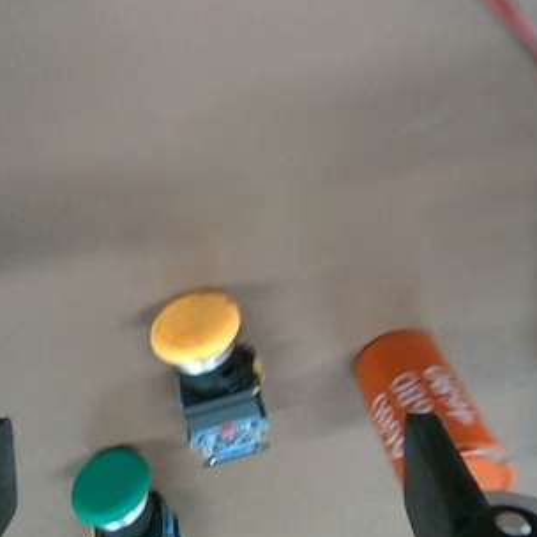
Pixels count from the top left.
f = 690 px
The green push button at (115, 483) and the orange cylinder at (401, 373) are 6 in apart.
